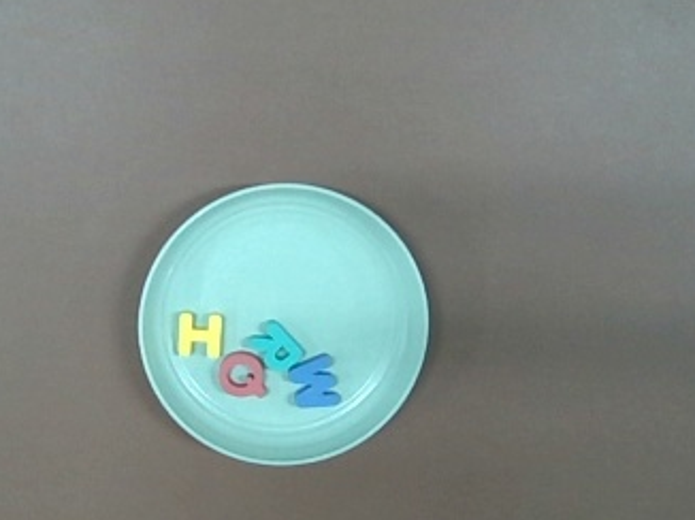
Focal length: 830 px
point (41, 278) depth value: 21.9 inches
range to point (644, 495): 26.0 inches
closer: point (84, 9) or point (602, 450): Point (84, 9)
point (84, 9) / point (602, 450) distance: 19.4 inches
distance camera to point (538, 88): 23.2 inches
